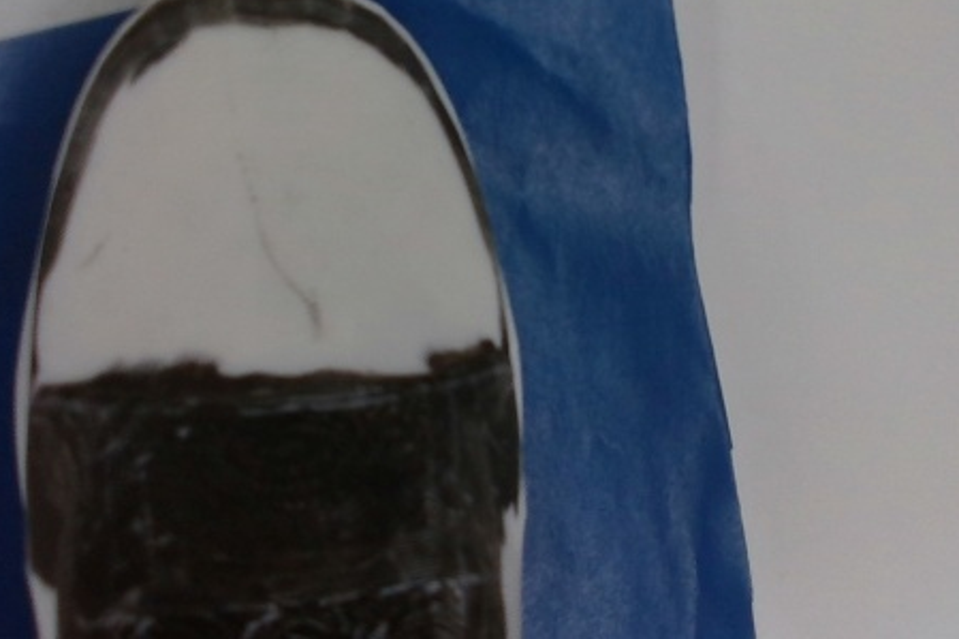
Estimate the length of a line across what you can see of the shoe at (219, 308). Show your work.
Real size ≈ 5.0 cm
Edges: (28, 308), (507, 308)
Size in the image = 507 − 28 = 479 px
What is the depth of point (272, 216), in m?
0.093
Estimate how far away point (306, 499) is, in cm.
8.7
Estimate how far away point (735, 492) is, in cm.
14.3
